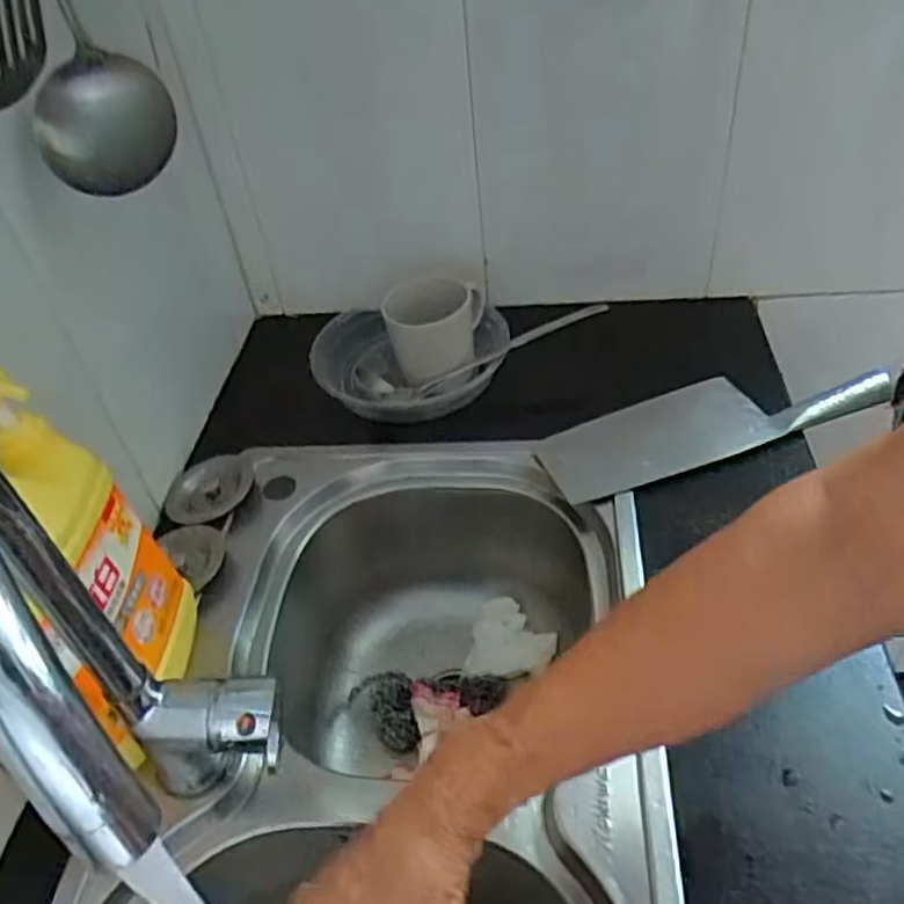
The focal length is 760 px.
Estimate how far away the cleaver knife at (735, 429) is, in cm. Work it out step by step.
Opposite edges: (554, 481), (883, 371)
Real span parallel to the image plane ≈ 32.1 cm
Span in the image = √((883 − 554)² + (481 − 371)²) = 347 px
Depth = focal length × real span ÷ span in the image = 760 × 32.1 ÷ 347 = 70.3 cm
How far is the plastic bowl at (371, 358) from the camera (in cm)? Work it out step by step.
Opposite edges: (309, 367), (501, 362)
Real span parallel to the image plane ≈ 20.1 cm
Span in the image = √((501 − 309)² + (367 − 362)²) = 192 px
Depth = focal length × real span ÷ span in the image = 760 × 20.1 ÷ 192 = 79.6 cm
